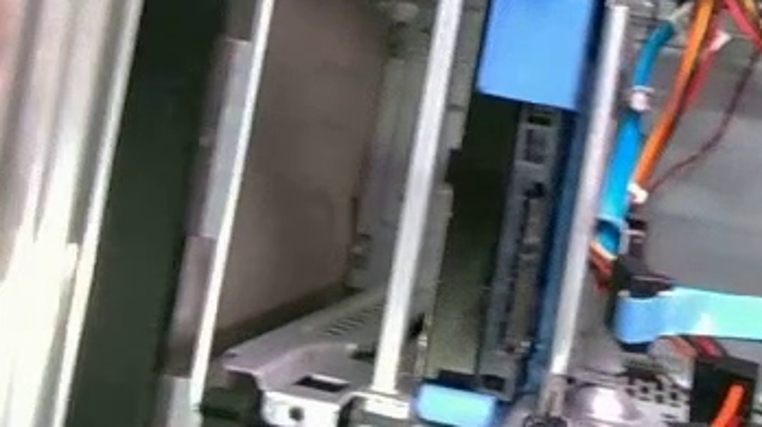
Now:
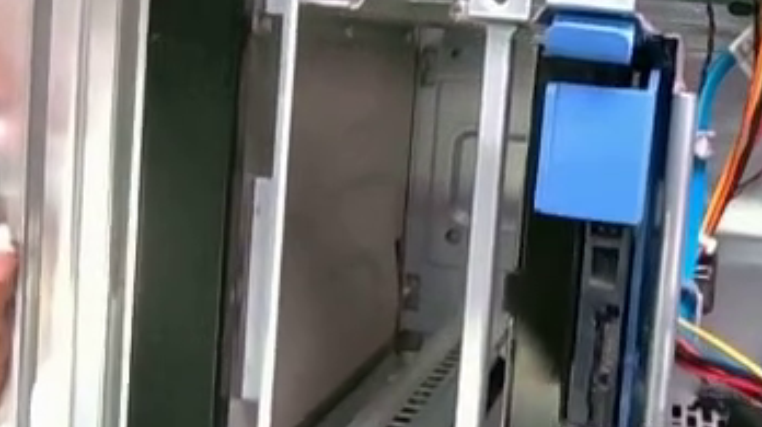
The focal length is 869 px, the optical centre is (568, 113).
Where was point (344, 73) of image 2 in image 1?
[321, 14]
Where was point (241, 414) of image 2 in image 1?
[197, 256]
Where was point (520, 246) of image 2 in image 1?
[463, 126]
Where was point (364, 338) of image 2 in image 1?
[313, 269]
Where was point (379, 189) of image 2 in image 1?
[342, 137]
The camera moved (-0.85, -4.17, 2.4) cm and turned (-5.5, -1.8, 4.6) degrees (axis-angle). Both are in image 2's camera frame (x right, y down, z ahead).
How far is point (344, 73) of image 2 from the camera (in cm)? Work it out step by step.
Same point in image 1: (321, 14)
Lens distortion: small
Without the rotation = (321, 14) rotated by (5.5, 1.8, -4.6) degrees = (336, -51)
Parallax in y = -51 − 73 = -124 px
Pixels from centre = -51 − 113 = -164 px
Depth = (focal length × move down − pixels from centre × move ahead) / parallax = (869 × (-4.17) − (-164) × 2.4) / (-124) = (-3623.73 − (-393.6)) / (-124) = -3230.13 / (-124) = 26.0 cm
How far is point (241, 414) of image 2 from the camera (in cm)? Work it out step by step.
Same point in image 1: (197, 256)
Lens distortion: small
Without the rotation = (197, 256) rotated by (5.5, 1.8, -4.6) degrees = (242, 198)
Parallax in y = 198 − 414 = -216 px
Pixels from centre = 198 − 113 = 85 px
Depth = (focal length × move down − pixels from centre × move ahead) / parallax = (869 × (-4.17) − 85 × 2.4) / (-216) = (-3623.73 − 204) / (-216) = -3827.73 / (-216) = 17.7 cm
